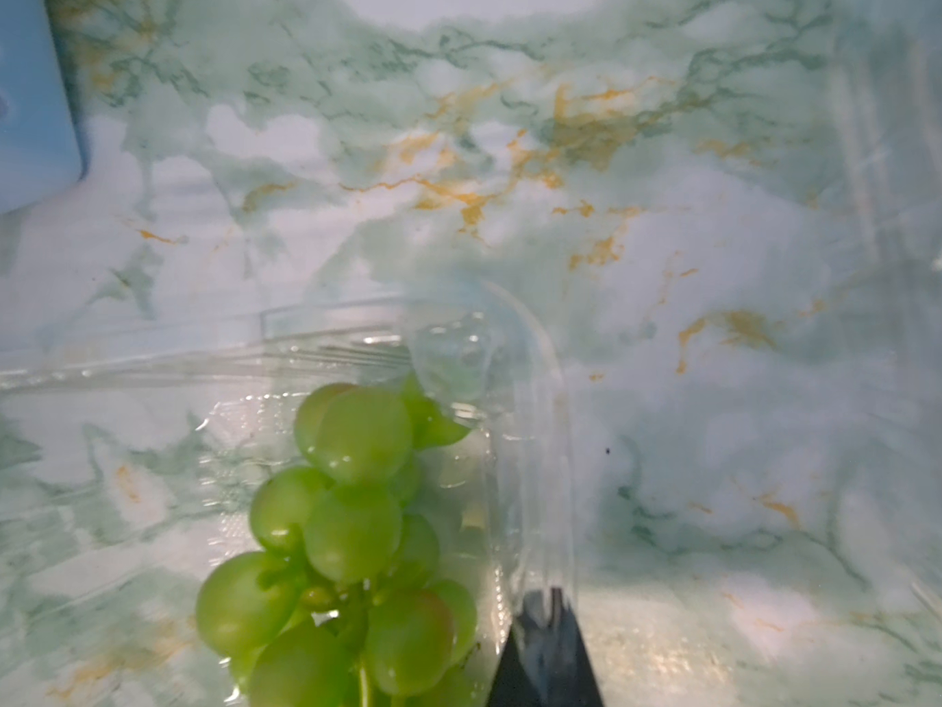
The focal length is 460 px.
8 centimeters forward along the gripper axis — would that still leave it short of the container at [62, 476]? True or false?
False.
How far laterally do the gripper fingers have to travel to be aligned with the container at [62, 476] (centimeters)? Answer in a sentence.
The left/right displacement of the container at [62, 476] relative to the tool tip is 15.1 centimeters left.
